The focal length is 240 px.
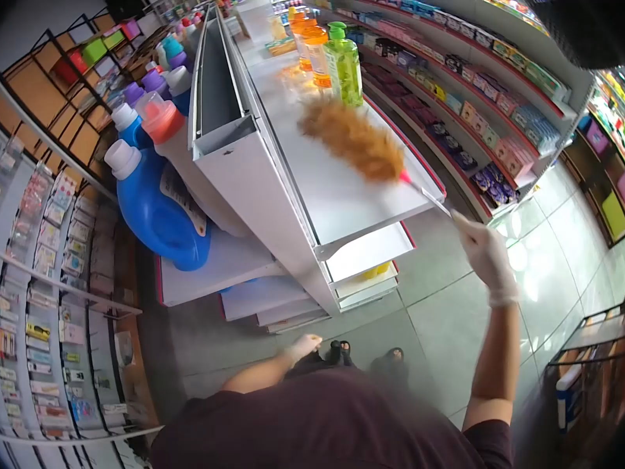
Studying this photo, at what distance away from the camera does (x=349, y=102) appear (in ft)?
1.826

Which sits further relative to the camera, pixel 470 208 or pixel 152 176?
pixel 470 208

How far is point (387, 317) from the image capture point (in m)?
1.274

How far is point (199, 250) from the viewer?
1.421ft

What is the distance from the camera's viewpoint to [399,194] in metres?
0.465

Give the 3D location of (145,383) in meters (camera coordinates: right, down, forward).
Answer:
(-1.208, 1.095, 1.184)

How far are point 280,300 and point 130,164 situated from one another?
24.27 inches

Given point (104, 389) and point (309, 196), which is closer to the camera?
point (309, 196)

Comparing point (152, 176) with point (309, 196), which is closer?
point (152, 176)

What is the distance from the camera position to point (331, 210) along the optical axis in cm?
47.0

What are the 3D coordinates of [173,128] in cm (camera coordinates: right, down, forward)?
(-18.9, -14.8, 26.6)

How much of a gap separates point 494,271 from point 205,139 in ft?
1.282

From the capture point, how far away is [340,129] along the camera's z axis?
0.456 m

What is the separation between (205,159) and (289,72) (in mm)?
688

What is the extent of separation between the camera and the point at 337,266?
725mm

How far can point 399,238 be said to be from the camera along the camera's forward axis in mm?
713

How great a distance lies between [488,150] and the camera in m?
1.115

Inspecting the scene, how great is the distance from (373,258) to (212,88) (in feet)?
2.017

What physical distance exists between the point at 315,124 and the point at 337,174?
0.128 m

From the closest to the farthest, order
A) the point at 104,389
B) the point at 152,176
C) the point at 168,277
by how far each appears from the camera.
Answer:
the point at 152,176 → the point at 168,277 → the point at 104,389

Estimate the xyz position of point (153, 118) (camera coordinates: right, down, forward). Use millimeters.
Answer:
(-210, -160, 243)

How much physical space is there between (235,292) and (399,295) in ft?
3.128

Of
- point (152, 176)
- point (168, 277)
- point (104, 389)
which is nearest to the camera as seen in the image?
point (152, 176)
